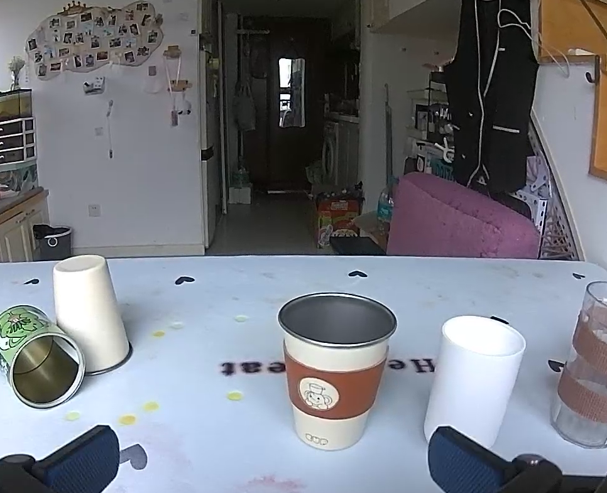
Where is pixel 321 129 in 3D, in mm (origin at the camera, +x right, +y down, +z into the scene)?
(187, -1184, 4659)

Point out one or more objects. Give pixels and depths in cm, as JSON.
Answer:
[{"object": "green tin cup", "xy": [36, 365], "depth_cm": 38.0}]

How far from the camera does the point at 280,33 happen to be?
431.5 centimetres

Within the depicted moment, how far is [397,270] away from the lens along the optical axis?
70.4 cm

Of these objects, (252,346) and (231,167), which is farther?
(231,167)

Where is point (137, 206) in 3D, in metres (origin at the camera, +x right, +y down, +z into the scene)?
(-1.021, -0.271, 2.807)

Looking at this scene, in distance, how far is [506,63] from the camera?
1.059m

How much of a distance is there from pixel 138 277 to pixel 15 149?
8.059 feet

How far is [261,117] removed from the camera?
4527mm

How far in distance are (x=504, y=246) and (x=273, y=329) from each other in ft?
2.203

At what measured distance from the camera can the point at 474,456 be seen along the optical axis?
4.21 inches

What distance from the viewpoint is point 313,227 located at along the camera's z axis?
3598 mm

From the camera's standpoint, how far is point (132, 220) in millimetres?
2832

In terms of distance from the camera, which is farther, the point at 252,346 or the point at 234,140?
the point at 234,140

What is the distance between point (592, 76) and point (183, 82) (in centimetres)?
232.9

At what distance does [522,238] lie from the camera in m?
0.984

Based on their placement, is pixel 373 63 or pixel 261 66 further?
pixel 261 66

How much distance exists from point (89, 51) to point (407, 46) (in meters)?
1.867
